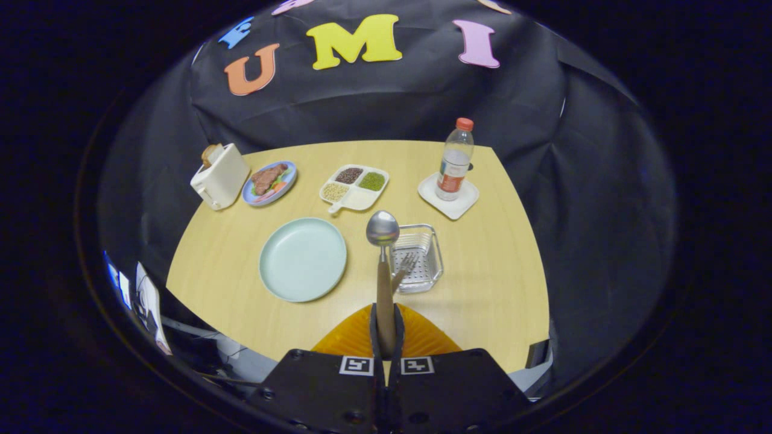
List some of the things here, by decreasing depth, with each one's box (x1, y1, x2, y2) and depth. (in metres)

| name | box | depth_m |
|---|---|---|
| blue oval plate | [242, 161, 297, 207] | 0.544 |
| brown steak | [252, 163, 288, 195] | 0.509 |
| white divided plate | [319, 164, 389, 214] | 0.476 |
| white divided plate | [418, 172, 479, 220] | 0.470 |
| light green round plate | [259, 218, 347, 302] | 0.376 |
| clear rectangular basket | [388, 224, 443, 294] | 0.355 |
| plastic bottle | [435, 118, 474, 201] | 0.331 |

